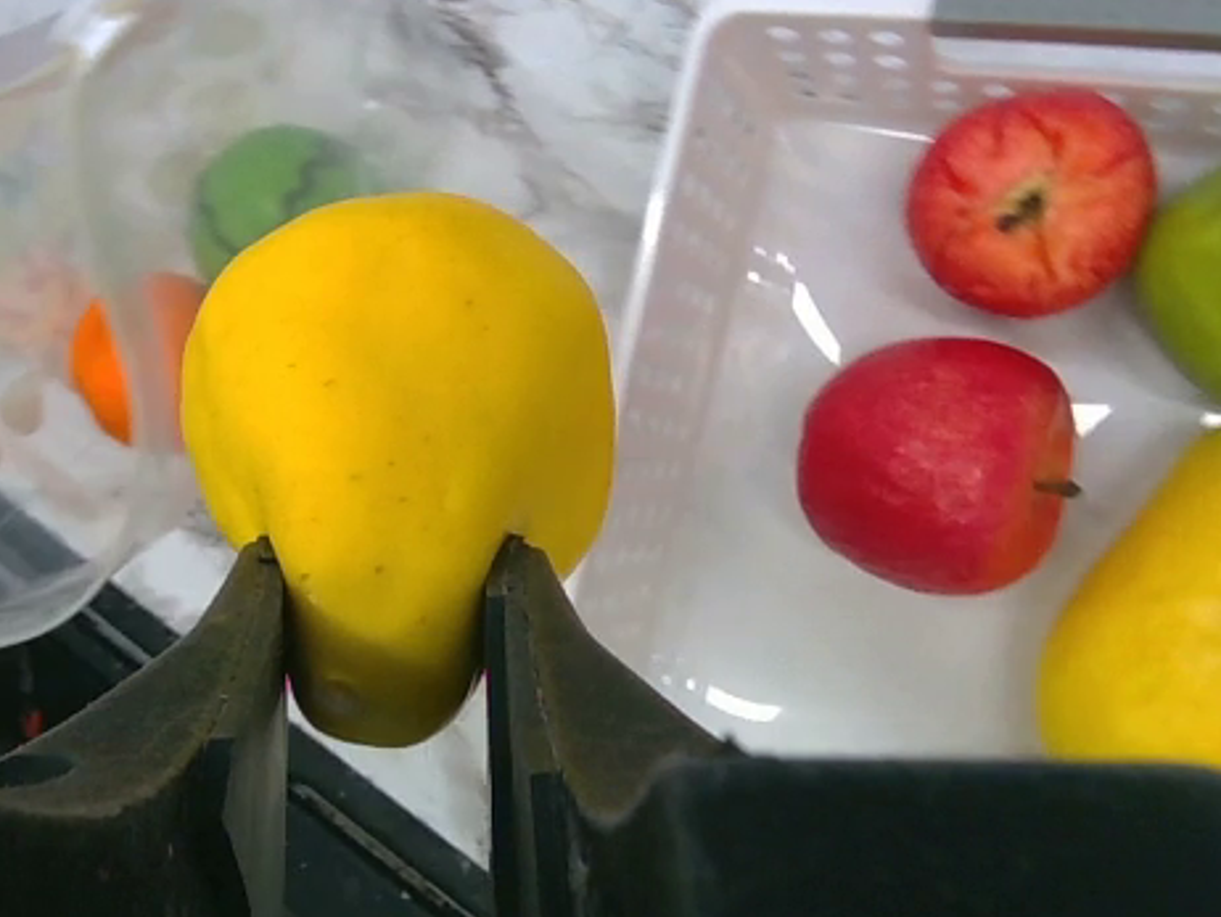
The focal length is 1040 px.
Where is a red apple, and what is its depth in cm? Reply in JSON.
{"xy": [1034, 186], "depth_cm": 28.1}
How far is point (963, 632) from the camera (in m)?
0.339
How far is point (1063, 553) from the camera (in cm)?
32.6
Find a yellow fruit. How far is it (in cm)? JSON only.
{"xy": [400, 392], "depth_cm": 13.4}
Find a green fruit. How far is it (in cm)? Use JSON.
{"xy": [1217, 268], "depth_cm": 25.8}
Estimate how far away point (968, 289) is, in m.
0.294
